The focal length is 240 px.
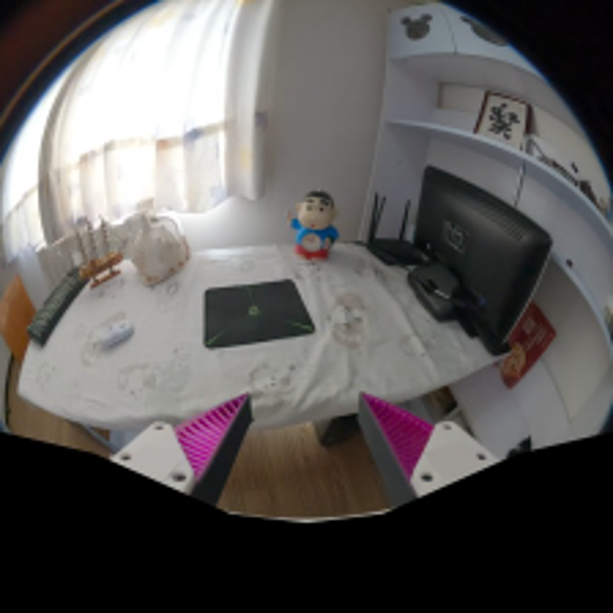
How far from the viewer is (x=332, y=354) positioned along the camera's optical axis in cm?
50.3

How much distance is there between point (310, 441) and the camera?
1.068 meters

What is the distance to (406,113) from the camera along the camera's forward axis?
2.291ft

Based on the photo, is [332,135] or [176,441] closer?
[176,441]

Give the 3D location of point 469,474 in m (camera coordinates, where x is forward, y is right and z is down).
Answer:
(0.053, 0.059, 0.062)

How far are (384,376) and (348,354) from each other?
0.092 m

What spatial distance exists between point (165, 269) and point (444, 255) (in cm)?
84.6

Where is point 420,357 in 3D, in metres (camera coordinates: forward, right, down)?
(0.520, 0.272, 0.124)

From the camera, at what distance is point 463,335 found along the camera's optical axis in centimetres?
59.4

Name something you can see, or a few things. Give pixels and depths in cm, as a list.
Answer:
- white cloth-covered table (165,370): 40.9 cm
- black square mouse mat (258,310): 57.5 cm

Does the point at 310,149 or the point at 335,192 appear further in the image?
the point at 335,192

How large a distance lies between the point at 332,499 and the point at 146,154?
5.580ft

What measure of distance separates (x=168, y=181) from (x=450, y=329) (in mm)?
1070

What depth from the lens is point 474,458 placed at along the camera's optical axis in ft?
0.199

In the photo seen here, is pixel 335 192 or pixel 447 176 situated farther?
pixel 335 192

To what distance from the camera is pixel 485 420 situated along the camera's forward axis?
0.552m

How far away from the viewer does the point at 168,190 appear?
70.6 cm

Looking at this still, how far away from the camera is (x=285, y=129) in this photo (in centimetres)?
73.5
